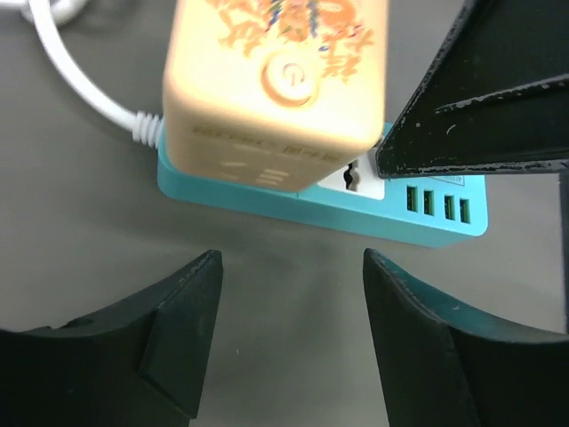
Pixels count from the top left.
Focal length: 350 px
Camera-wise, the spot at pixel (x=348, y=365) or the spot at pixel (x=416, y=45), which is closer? The spot at pixel (x=348, y=365).
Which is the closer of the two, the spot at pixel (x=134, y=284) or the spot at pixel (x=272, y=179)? The spot at pixel (x=272, y=179).
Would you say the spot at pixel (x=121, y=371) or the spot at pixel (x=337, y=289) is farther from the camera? The spot at pixel (x=337, y=289).
